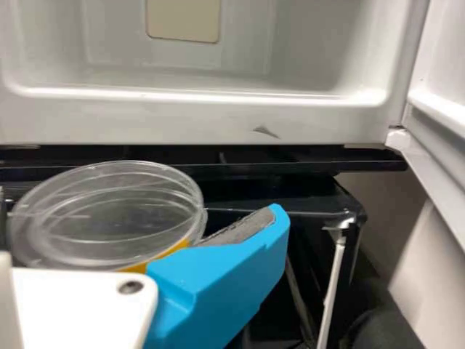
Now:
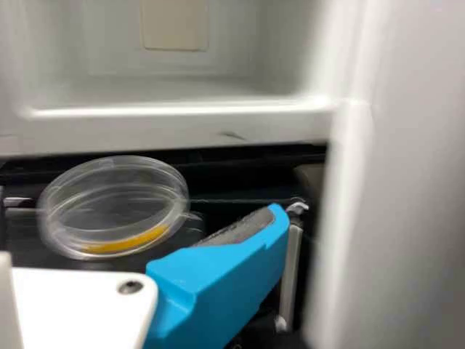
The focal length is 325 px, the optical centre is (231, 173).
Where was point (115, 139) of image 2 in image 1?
[122, 130]
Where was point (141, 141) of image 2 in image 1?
[154, 133]
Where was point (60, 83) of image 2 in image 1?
[56, 63]
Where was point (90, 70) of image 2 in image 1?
[89, 57]
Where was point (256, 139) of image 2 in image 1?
[290, 137]
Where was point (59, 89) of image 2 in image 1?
[54, 70]
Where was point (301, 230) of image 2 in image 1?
[342, 247]
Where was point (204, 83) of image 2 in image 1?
[215, 79]
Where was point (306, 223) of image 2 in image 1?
[349, 239]
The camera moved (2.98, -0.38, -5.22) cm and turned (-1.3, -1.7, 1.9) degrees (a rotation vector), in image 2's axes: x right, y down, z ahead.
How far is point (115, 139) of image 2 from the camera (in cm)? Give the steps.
Match in image 1: (122, 130)
Lens distortion: small
With the camera's turn undone = (122, 130) rotated by (1.3, 1.7, -1.9) degrees = (131, 126)
Shift in x = 131 - 115 = 16 px
Pixels from centre = 131 - 231 = -100 px
Depth = (focal length × move right - pixels from centre × move ahead) / shift = (325 × 2.98 - (-100) × (-5.22)) / 16 = (968.5 - 522) / 16 = 446.5 / 16 = 27.9 cm
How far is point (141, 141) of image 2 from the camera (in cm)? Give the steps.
Match in image 1: (154, 133)
Lens distortion: small
With the camera's turn undone = (154, 133) rotated by (1.3, 1.7, -1.9) degrees = (163, 128)
Shift in x = 163 - 141 = 22 px
Pixels from centre = 163 - 231 = -68 px
Depth = (focal length × move right - pixels from centre × move ahead) / shift = (325 × 2.98 - (-68) × (-5.22)) / 22 = (968.5 - 354.96) / 22 = 613.54 / 22 = 27.9 cm
